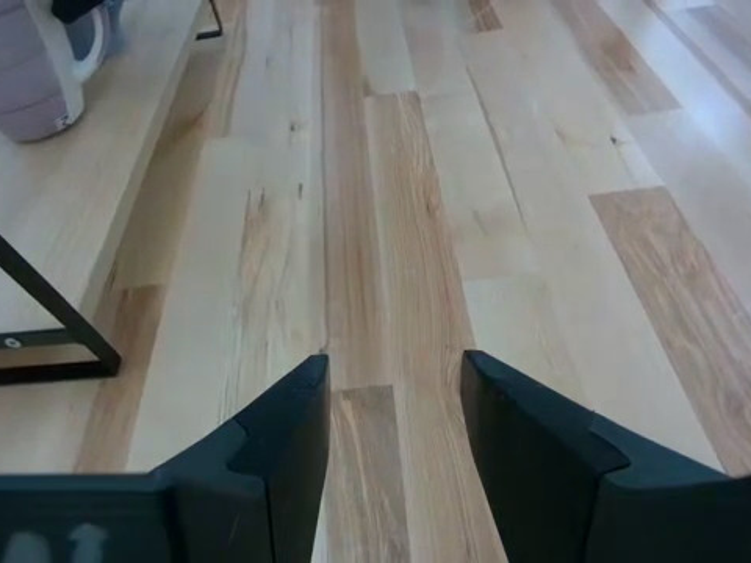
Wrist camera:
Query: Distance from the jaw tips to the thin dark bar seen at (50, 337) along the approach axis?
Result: 0.126 m
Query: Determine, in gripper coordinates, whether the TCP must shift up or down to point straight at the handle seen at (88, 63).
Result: up
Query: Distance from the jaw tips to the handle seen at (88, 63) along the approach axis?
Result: 0.282 m
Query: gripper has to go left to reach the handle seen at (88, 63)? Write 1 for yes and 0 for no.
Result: 1
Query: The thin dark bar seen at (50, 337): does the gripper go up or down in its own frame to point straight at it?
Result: down
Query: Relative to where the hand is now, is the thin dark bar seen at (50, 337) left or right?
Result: left
